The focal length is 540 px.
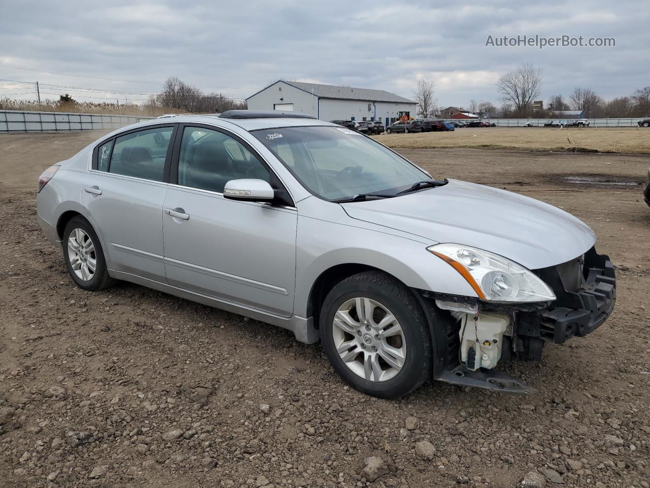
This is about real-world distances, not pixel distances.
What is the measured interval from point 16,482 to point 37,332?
6.46 ft

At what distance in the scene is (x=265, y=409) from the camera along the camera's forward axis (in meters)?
3.24

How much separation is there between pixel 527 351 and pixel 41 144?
27765 mm

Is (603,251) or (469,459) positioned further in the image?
(603,251)

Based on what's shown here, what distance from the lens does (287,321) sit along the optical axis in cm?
367

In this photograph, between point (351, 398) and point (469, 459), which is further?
point (351, 398)

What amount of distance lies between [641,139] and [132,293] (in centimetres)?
2969

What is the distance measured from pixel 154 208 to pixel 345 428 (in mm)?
2327

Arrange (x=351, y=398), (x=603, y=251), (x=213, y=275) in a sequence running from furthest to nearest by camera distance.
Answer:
(x=603, y=251)
(x=213, y=275)
(x=351, y=398)

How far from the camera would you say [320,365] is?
12.4 feet

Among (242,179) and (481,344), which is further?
(242,179)

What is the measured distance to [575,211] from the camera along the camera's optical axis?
927 centimetres

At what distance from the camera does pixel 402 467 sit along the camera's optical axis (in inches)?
107

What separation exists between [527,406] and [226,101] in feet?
252

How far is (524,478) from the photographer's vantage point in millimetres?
2613

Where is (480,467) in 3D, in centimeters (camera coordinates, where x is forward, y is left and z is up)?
(270, -78, -112)

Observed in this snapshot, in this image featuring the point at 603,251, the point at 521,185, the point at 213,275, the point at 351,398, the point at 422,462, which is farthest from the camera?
the point at 521,185

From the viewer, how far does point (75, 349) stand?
4023 mm

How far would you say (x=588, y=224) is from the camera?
805 centimetres

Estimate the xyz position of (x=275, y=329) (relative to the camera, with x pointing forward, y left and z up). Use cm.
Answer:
(440, 41, -70)

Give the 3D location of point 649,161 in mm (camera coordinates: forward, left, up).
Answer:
(18125, -10946, 2764)

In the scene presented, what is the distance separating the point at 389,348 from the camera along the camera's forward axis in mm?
3158

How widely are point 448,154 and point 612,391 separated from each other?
69.3 ft
